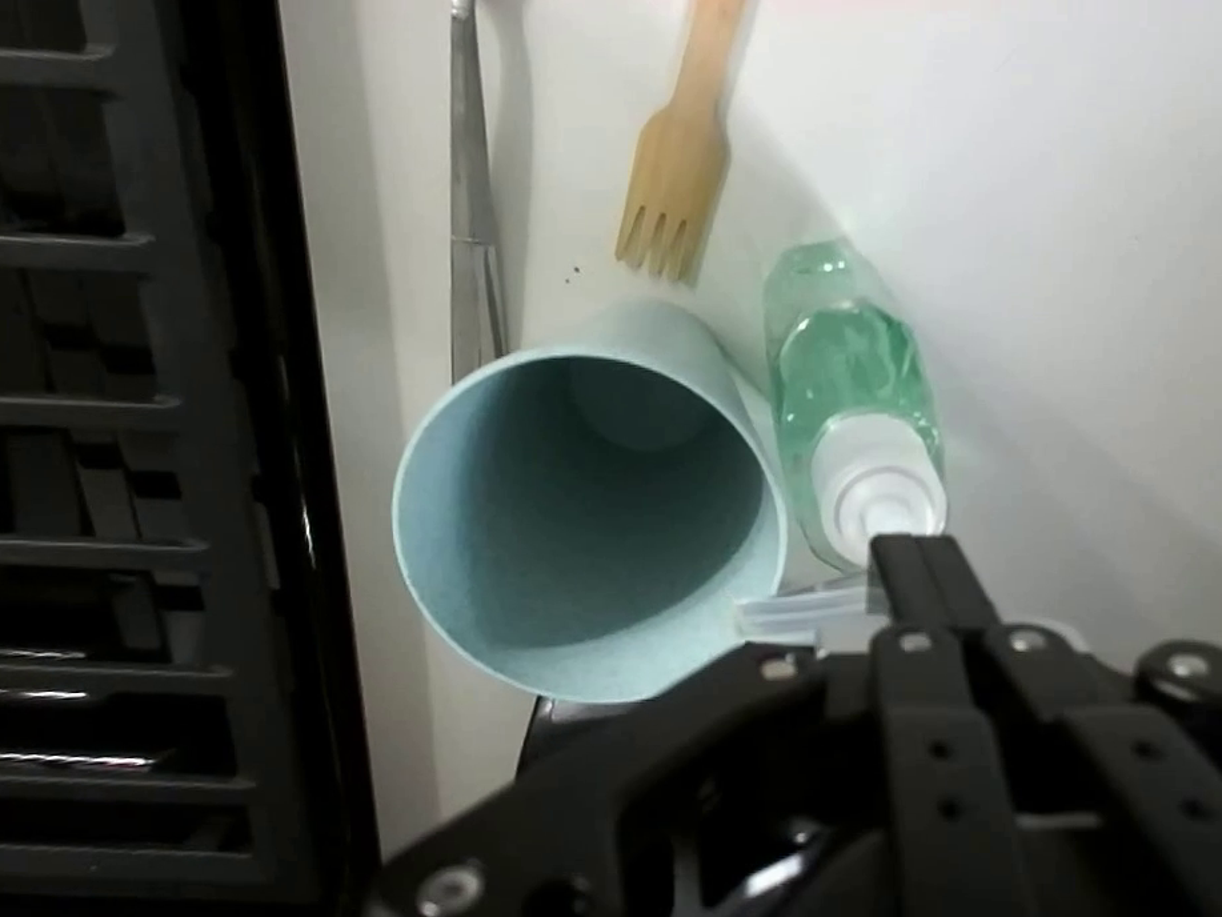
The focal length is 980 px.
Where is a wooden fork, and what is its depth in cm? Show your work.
Location: (672, 184)
Edge pixels: (646, 123), (726, 144)
Span in the image = √((726 − 646)² + (144 − 123)²) = 83 px
True span ≈ 2.6 cm
Depth = focal length × true span ÷ span in the image = 980 × 2.6 ÷ 83 = 30.7 cm
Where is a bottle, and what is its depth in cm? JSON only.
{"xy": [832, 471], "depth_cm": 19.9}
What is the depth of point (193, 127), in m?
0.29
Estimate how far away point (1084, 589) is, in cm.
37.1
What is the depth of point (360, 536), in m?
0.37
